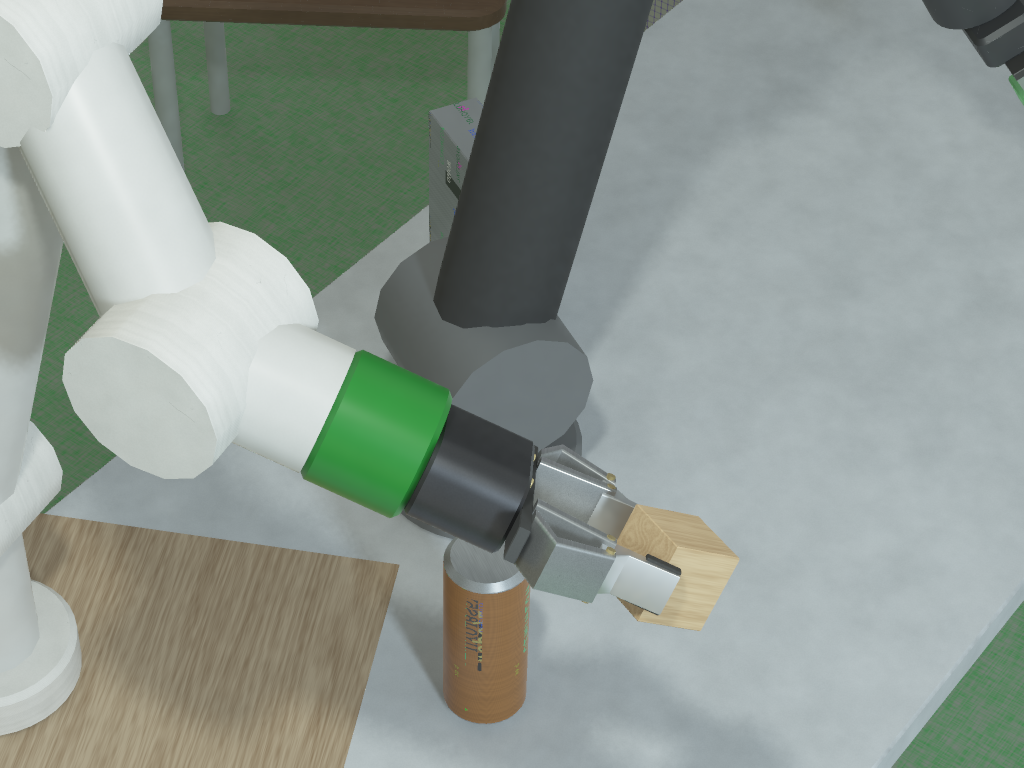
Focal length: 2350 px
(1) What is the distance between the camera and the block at pixel [684, 553]? No need to be exact.
Solution: The z-distance from the camera to the block at pixel [684, 553] is 1.1 meters.
(2) Tell me the distance between the camera and the can at pixel [484, 634]. No need to be exact.
Solution: Seen from the camera, the can at pixel [484, 634] lies at a depth of 1.4 meters.
(3) How much depth separates the spot at [0, 214] from the spot at [5, 668]? No need to be exact.
Solution: The spot at [5, 668] is farther from the camera than the spot at [0, 214] by 0.3 meters.
(4) Give me the depth of the spot at [615, 86]. No need to be exact.
Solution: In this image, the depth of the spot at [615, 86] is roughly 1.4 meters.
(5) Between the spot at [594, 288] and the spot at [575, 228], what's closest to the camera?
Solution: Of the spot at [594, 288] and the spot at [575, 228], the shallower in depth is the spot at [575, 228].
(6) Estimate depth: the spot at [431, 545]. No need to be exact.
Solution: The spot at [431, 545] lies at roughly 1.6 meters from the camera.
(7) what is distance of the spot at [728, 525] to the camera
No need to be exact.
Solution: The camera sees the spot at [728, 525] at a depth of 1.6 meters.
